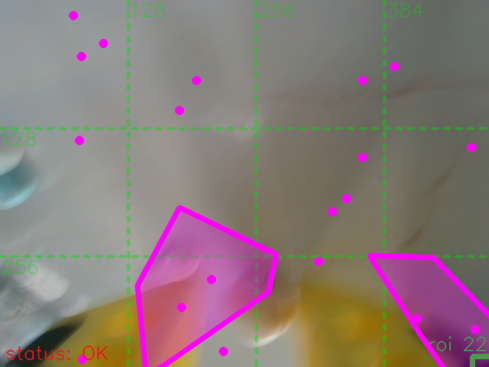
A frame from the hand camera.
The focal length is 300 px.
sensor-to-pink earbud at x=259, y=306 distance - 86 mm
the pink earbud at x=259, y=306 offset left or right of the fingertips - right by 3 mm
